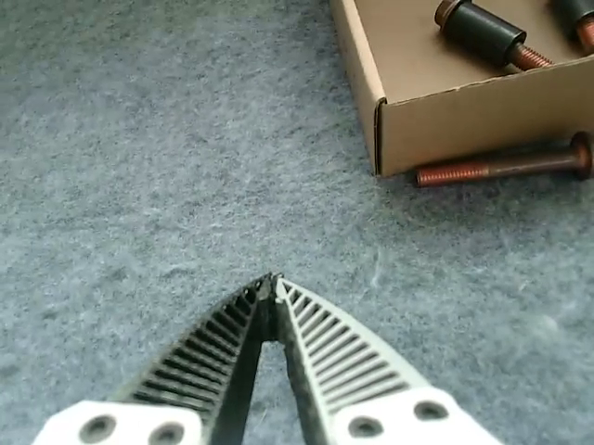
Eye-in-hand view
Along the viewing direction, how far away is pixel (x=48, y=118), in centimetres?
25.8 cm or so.
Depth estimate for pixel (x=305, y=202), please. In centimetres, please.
19.7 cm from the camera.
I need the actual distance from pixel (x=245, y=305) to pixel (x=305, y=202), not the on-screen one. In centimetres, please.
Close to 8.9 cm.
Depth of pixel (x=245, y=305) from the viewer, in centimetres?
About 11.7 cm from the camera.
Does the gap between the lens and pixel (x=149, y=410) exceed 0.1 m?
no
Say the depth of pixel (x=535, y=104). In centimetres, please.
That's 16.2 cm.
